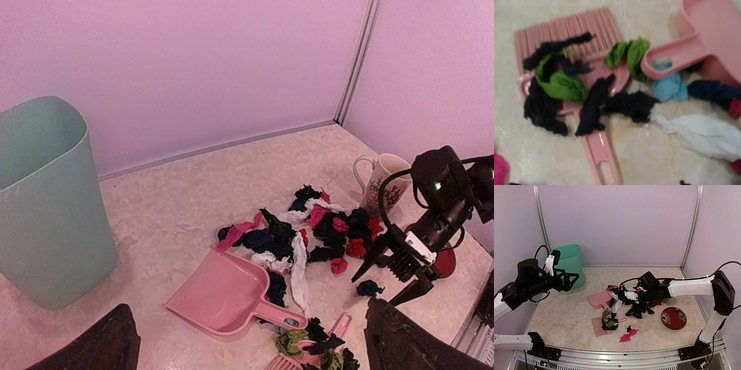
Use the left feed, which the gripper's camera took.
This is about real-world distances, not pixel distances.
Prompt: how far away is pixel (277, 308) from pixel (378, 44)
Response: 33.4 in

Prompt: How far from the camera would you say pixel (378, 44) is?
Response: 29.7 in

Prompt: Checking: how far is pixel (362, 191) from pixel (394, 12)?
Response: 23.0 in

Prompt: how about pixel (394, 12), is it farther than 19 in from the camera
Response: yep

